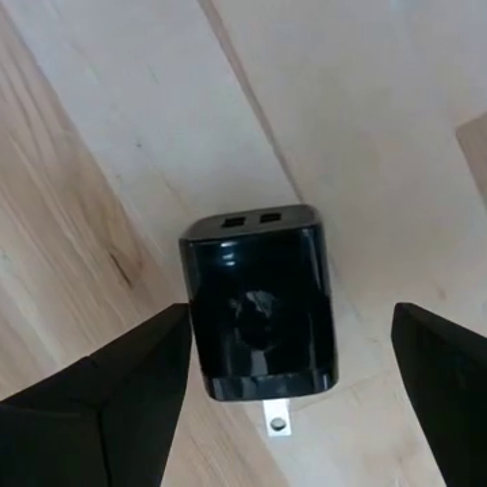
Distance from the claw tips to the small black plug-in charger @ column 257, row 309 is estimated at 0.02 meters.
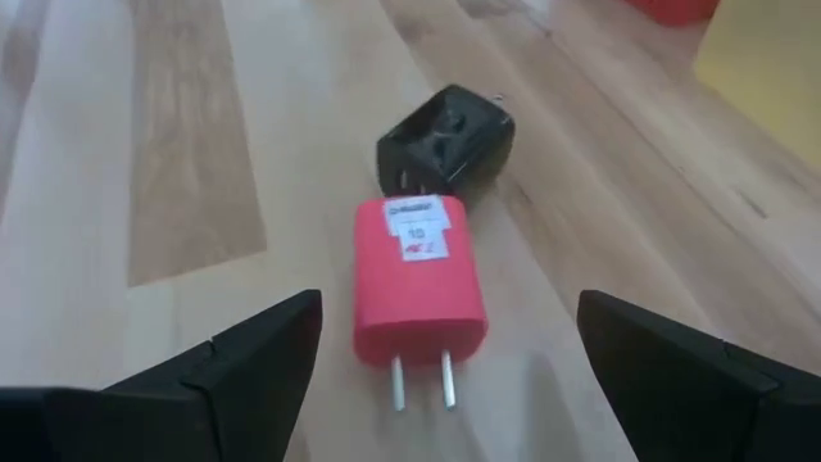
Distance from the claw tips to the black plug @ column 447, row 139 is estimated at 0.05 meters.
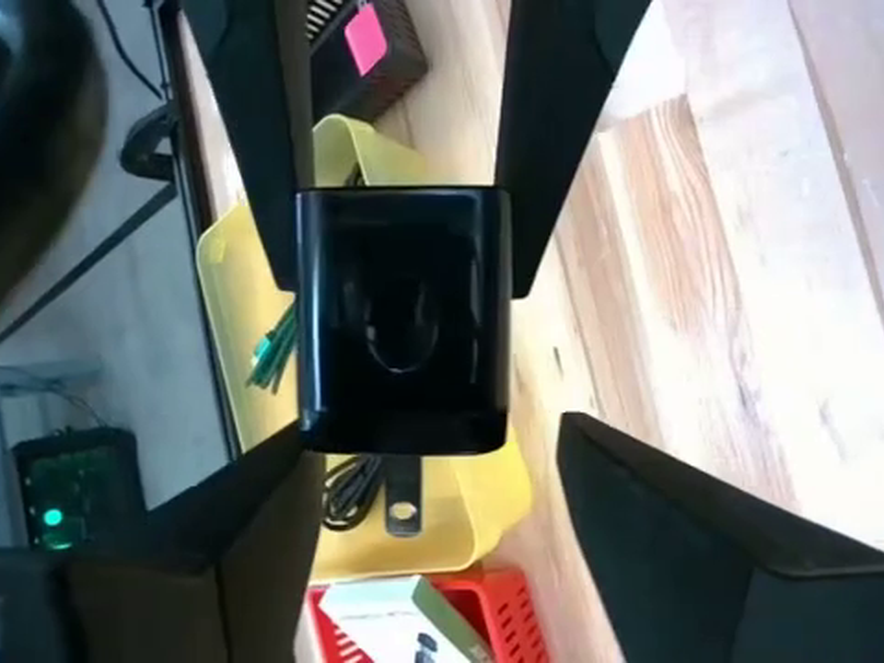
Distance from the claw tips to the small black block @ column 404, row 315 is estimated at 0.04 meters.
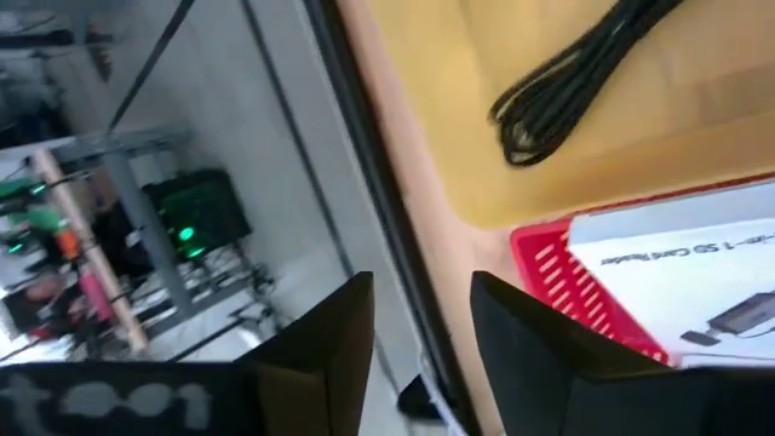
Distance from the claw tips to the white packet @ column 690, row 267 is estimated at 0.10 meters.
